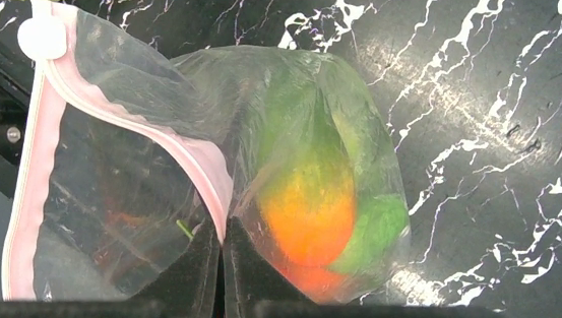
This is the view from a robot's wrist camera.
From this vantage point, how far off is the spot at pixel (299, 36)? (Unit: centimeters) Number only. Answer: 43.8
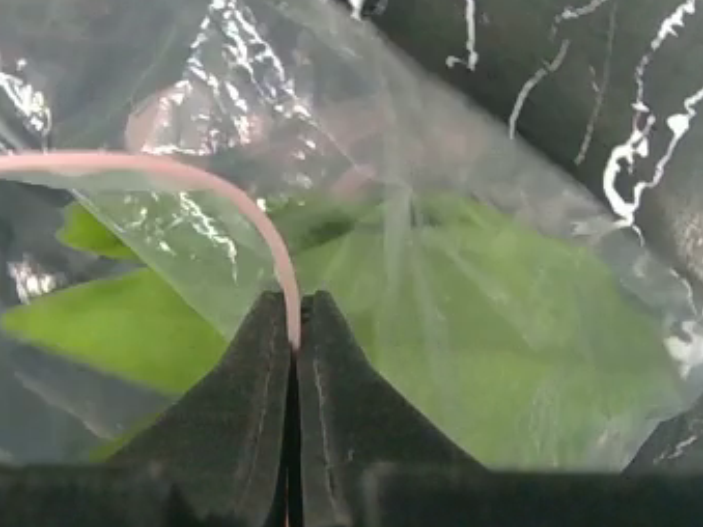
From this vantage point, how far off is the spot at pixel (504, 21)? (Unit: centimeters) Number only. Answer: 34.1
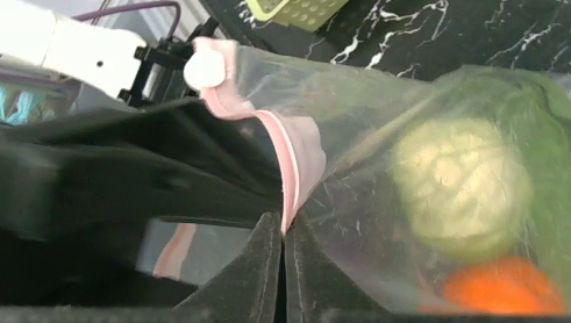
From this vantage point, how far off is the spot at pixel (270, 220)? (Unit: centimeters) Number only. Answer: 13.4
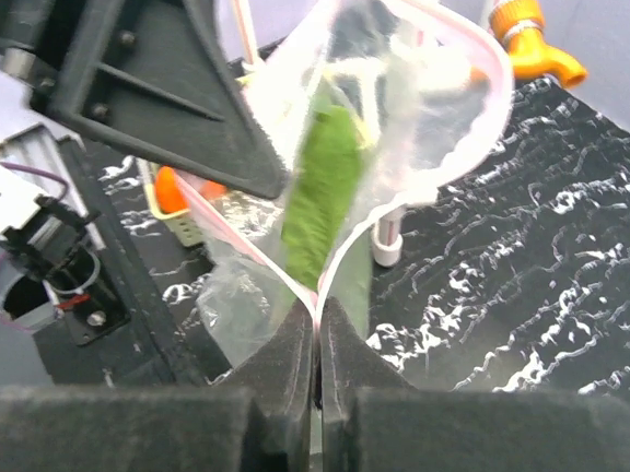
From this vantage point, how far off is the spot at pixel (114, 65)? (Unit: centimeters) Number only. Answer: 17.9
